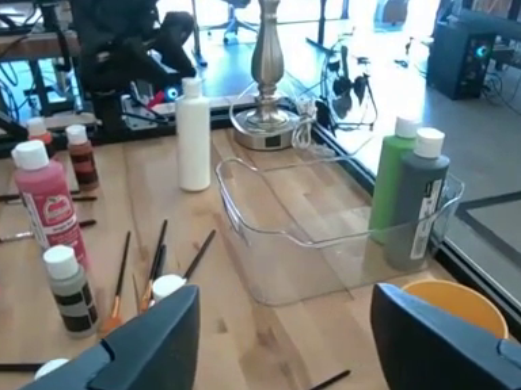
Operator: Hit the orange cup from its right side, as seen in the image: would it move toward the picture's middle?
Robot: Yes.
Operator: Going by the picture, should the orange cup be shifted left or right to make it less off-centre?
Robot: Left.
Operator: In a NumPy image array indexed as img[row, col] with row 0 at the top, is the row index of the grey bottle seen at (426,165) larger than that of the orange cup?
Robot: No.
